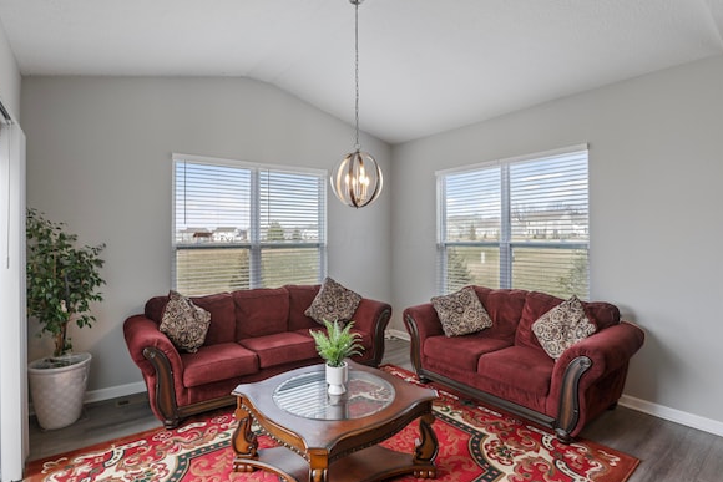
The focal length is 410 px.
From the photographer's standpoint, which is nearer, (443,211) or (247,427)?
(247,427)

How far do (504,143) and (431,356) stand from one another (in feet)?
8.15

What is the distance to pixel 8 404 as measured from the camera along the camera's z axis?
8.18 ft

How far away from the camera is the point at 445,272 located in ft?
17.6

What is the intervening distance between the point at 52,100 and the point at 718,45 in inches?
210

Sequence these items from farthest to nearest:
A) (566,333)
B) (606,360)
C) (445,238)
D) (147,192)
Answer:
(445,238) → (147,192) → (566,333) → (606,360)

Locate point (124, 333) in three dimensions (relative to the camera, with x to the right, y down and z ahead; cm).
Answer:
(-212, 82, 367)

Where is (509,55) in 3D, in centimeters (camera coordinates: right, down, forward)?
(127, -160, 352)

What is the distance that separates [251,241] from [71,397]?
2.18 metres

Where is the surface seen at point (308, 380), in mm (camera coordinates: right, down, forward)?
(-365, 963, 2853)

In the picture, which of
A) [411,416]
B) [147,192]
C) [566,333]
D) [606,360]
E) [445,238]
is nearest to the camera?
[411,416]

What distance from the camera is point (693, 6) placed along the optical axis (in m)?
2.64

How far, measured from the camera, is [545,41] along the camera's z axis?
10.7 feet

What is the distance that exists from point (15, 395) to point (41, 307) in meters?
0.89

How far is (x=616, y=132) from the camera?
369cm

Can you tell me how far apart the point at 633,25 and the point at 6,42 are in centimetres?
433

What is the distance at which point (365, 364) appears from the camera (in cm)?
423

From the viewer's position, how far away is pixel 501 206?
4703 millimetres

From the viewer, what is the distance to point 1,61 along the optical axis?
2.55 metres

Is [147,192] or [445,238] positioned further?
[445,238]

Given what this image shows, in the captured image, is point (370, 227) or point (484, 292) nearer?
point (484, 292)

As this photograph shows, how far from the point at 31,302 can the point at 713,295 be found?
5210 mm

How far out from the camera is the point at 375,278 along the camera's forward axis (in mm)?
5863
